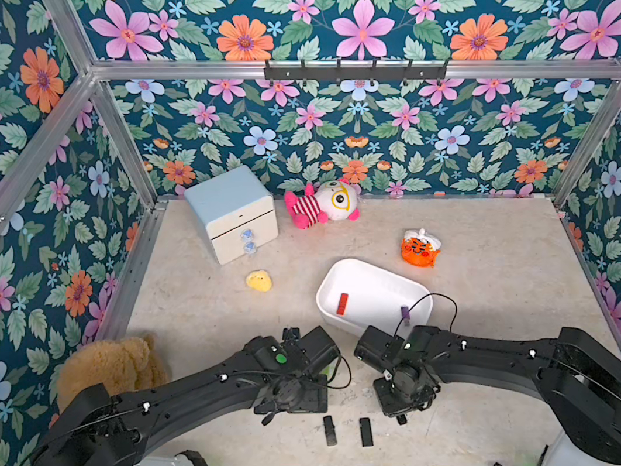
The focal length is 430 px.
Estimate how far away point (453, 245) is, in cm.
112.6
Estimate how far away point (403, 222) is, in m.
1.179
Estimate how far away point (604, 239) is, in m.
1.076
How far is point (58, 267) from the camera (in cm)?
89.0
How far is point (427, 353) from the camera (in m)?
0.616
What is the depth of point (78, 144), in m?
0.946
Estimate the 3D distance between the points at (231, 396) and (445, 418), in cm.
50.6
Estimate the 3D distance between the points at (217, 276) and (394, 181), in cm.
55.2
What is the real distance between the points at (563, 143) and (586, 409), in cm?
87.4
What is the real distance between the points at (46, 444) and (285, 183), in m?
0.879
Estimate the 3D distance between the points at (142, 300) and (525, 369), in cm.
85.9
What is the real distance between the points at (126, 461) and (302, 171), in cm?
89.2
